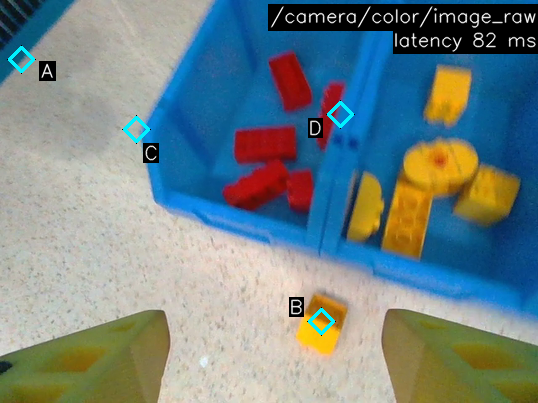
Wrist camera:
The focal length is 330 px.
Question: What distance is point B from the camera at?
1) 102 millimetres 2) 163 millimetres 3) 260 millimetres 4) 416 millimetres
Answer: 3)

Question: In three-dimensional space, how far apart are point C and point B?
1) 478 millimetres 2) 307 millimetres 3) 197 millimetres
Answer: 2)

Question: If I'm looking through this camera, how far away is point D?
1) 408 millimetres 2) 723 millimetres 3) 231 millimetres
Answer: 3)

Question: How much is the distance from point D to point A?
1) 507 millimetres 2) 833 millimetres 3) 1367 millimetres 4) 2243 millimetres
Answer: 1)

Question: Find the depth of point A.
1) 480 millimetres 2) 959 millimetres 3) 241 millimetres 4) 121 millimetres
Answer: 1)

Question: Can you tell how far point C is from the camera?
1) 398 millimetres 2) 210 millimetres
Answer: 1)

